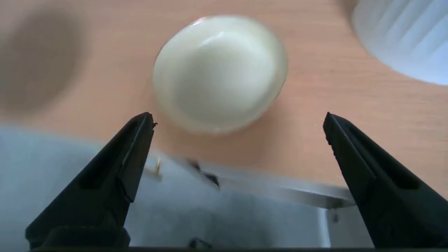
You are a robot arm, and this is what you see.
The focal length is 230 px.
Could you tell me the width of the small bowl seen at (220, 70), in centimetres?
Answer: 15.1 cm
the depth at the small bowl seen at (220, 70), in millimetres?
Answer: 281 mm
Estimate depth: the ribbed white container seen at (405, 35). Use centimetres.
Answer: 21.0 cm
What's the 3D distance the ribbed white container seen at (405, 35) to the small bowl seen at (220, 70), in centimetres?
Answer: 18.7 cm
